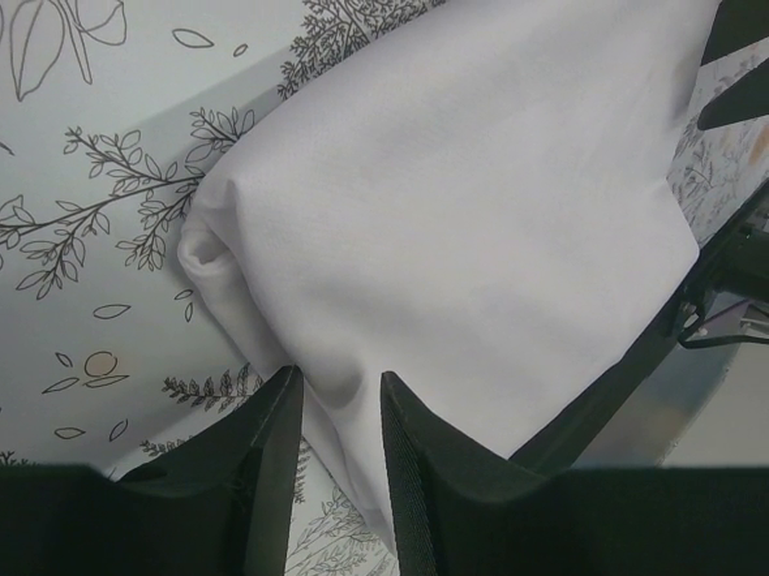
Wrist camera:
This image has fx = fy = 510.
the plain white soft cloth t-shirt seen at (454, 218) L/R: right
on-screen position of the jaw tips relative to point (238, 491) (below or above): above
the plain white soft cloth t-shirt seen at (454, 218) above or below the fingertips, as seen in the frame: above
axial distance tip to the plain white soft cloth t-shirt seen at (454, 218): 4 centimeters
